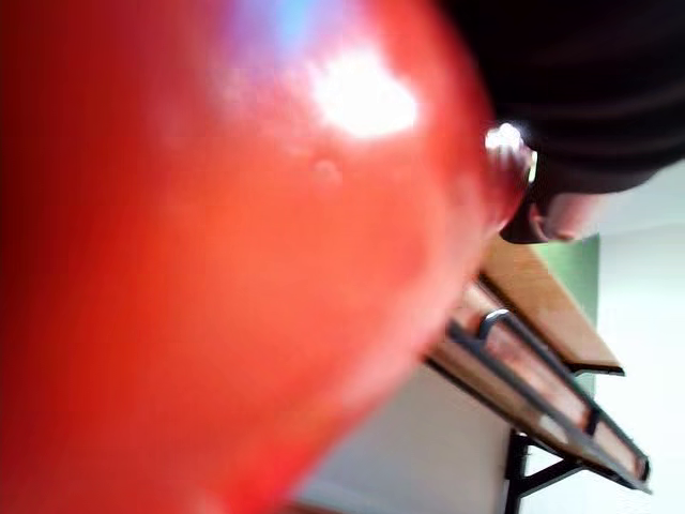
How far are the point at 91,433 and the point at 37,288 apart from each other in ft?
0.150

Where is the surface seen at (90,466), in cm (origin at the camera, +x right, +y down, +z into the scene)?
(-8.0, 6.1, 9.9)

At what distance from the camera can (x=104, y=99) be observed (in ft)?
0.306

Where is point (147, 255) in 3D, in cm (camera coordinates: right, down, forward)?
(-6.2, -0.4, 9.9)

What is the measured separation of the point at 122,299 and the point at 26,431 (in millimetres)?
45

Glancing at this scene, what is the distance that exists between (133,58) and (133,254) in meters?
0.058

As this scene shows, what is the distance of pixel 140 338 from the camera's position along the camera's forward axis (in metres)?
0.100

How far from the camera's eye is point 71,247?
93 mm

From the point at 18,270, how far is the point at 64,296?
15 mm

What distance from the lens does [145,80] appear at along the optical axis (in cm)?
9.6

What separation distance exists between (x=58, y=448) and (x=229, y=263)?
2.85 inches

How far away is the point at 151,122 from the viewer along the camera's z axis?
0.097 metres

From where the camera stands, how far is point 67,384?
0.308ft

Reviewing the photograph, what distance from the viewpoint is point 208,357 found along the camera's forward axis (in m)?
0.110

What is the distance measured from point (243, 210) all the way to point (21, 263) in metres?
0.063

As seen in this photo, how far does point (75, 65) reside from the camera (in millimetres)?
92

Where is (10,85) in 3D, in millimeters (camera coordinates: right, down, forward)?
(-96, -51, 89)

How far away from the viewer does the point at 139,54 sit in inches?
3.77
